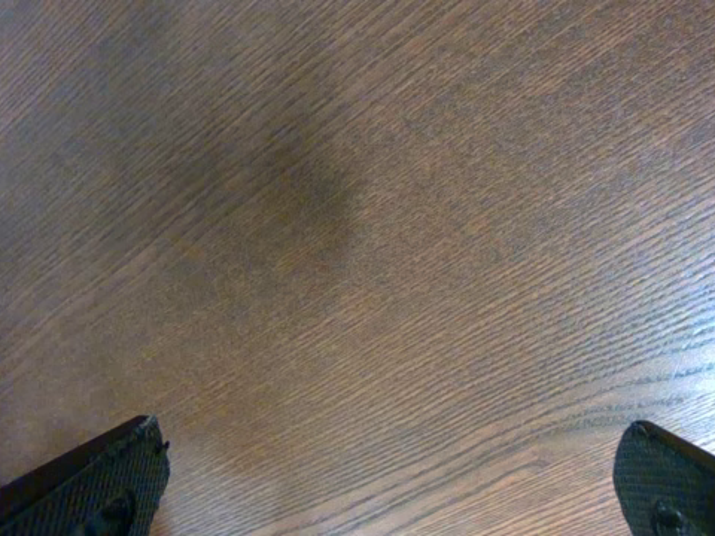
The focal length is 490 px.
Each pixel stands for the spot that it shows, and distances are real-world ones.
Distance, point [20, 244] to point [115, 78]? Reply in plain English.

About 11 cm apart.

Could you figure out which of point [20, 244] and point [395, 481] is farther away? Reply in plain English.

Point [20, 244], I'd say.

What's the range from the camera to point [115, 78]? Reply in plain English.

Somewhere near 24 cm.

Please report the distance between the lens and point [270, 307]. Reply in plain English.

It's about 23 cm away.

